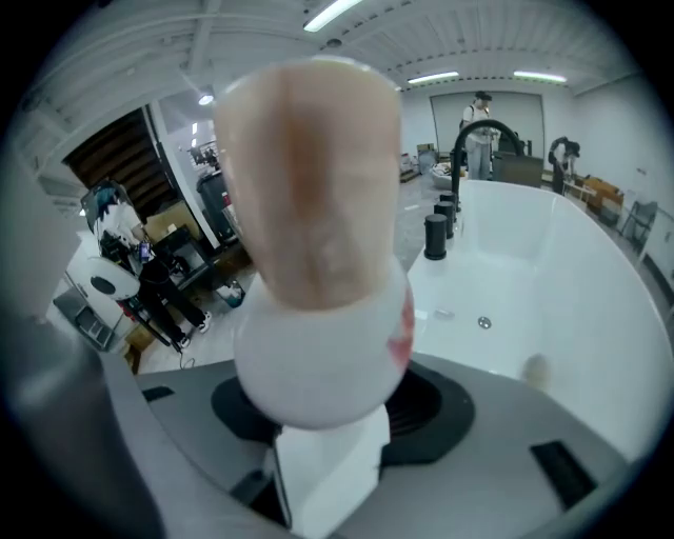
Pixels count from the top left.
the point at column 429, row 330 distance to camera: 0.205 m
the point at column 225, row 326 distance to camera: 1.136 m
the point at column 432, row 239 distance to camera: 0.288 m
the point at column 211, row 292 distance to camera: 1.730 m
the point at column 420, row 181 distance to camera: 3.461 m
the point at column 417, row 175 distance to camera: 4.205 m
